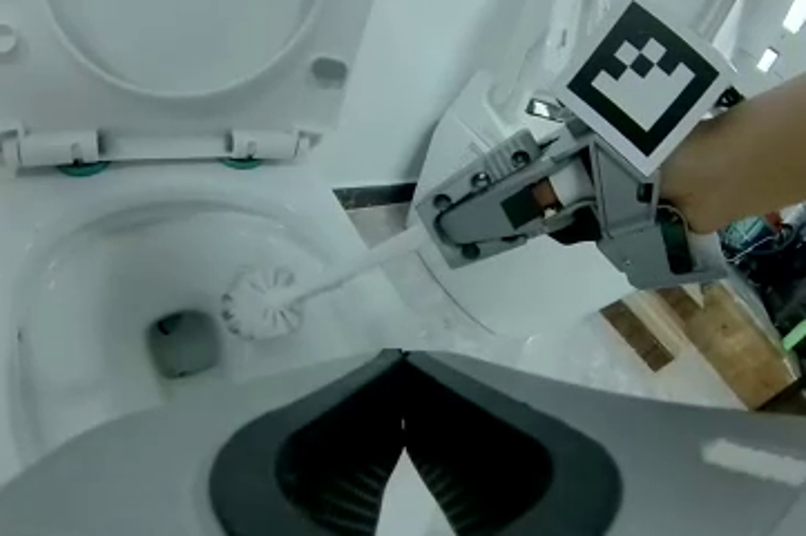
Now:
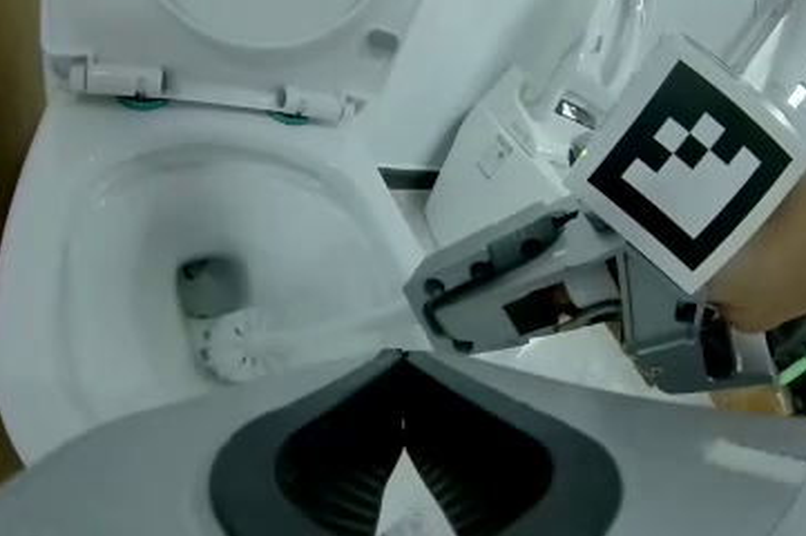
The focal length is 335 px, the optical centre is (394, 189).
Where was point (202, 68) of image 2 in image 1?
[139, 124]
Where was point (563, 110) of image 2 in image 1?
[535, 109]
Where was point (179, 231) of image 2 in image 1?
[140, 294]
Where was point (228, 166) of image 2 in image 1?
[184, 220]
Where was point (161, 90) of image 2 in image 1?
[99, 153]
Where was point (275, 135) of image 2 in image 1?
[227, 182]
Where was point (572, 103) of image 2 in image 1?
[543, 101]
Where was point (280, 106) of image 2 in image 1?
[228, 151]
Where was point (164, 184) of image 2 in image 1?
[119, 247]
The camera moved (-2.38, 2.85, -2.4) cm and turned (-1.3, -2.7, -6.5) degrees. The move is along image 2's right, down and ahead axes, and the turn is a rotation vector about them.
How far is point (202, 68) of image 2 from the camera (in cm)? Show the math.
Match in image 1: (139, 124)
Lens distortion: too large to triangulate
Depth by eye: about 30.3 cm
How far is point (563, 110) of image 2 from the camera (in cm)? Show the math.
Match in image 1: (535, 109)
Lens distortion: too large to triangulate
Depth by eye: about 74.8 cm
